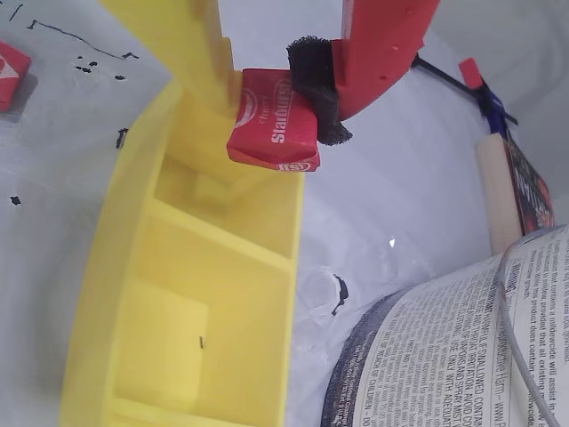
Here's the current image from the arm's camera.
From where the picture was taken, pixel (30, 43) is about 13 centimeters away.
